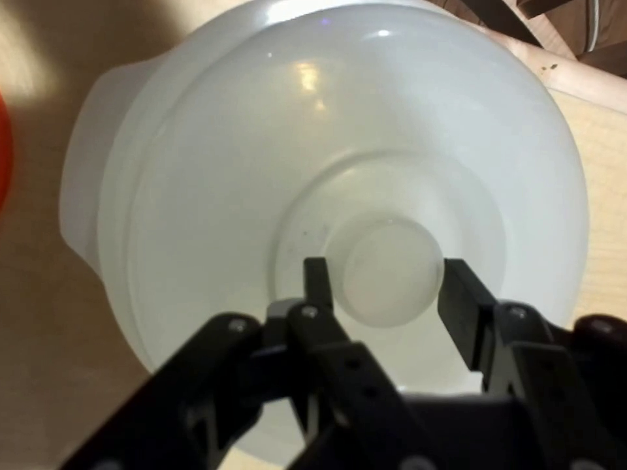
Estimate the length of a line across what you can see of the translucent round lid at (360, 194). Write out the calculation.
True span ≈ 17.5 cm
Opposite edges: (139, 174), (586, 216)
Span in pixels = √((586 - 139)² + (216 - 174)²) = 449 px
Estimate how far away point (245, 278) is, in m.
0.177
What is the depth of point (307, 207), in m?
0.172
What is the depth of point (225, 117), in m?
0.162
